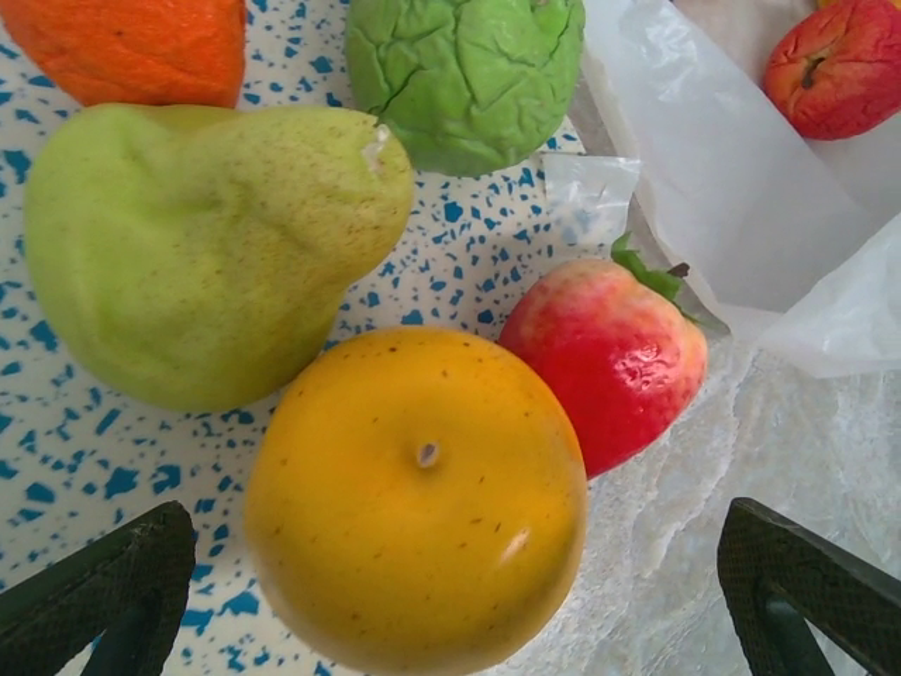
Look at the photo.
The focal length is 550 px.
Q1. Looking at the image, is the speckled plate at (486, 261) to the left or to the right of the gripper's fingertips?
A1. right

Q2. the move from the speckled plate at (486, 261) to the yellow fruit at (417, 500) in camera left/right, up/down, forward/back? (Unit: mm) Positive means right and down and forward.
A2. -19, +56, -100

